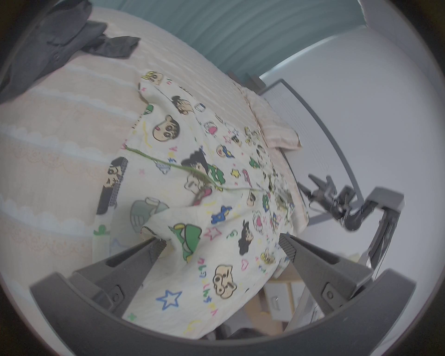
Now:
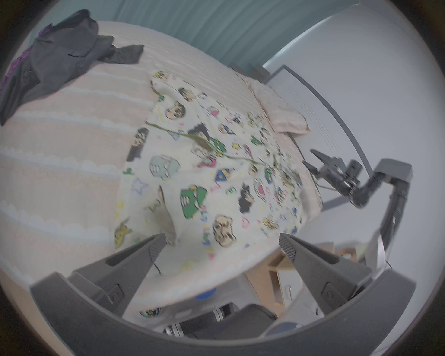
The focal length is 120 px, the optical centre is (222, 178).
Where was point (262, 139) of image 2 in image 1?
[259, 159]
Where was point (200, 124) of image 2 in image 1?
[198, 151]
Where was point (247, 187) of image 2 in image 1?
[247, 223]
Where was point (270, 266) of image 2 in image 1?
hidden
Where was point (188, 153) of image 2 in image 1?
[180, 190]
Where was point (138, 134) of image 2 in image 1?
[113, 168]
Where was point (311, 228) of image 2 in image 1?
hidden
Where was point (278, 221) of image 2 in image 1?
[273, 251]
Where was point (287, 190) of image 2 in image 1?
[281, 214]
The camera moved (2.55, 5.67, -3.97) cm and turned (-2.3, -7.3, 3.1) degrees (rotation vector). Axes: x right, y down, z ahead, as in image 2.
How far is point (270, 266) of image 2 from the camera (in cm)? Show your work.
Same point in image 1: hidden, so can't triangulate
Depth by eye ~ 69.8 cm
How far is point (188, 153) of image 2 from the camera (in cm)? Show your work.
Same point in image 1: (180, 190)
Lens distortion: small
Corrected for the turn = (180, 190) rotated by (2.3, 7.3, -3.1) degrees = (197, 187)
Parallax in y = 187 - 153 = 34 px
Pixels from centre = 187 - 178 = 9 px
Depth = (focal length * move down - pixels from centre * move ahead) / parallax = (120 * 5.67 - 9 * (-3.97)) / 34 = (680.4 - (-35.73)) / 34 = 716.13 / 34 = 21.1 cm
